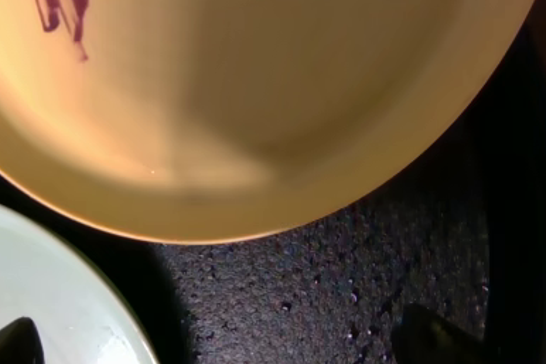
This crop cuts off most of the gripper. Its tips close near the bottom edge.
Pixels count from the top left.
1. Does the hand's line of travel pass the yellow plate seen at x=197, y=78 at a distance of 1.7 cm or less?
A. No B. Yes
A
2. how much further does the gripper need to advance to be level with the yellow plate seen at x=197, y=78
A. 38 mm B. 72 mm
B
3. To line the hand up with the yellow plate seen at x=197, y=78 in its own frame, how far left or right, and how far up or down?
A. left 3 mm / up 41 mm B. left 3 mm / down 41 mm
A
